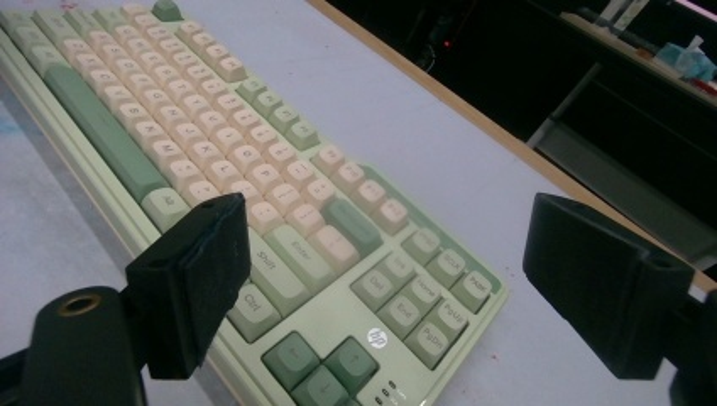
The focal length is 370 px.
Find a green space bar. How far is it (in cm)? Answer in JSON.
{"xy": [125, 158], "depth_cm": 19.6}
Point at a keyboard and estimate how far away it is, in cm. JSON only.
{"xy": [364, 310], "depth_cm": 18.6}
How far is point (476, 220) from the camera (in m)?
0.32
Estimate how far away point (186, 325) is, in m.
0.07
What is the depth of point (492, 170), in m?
0.39
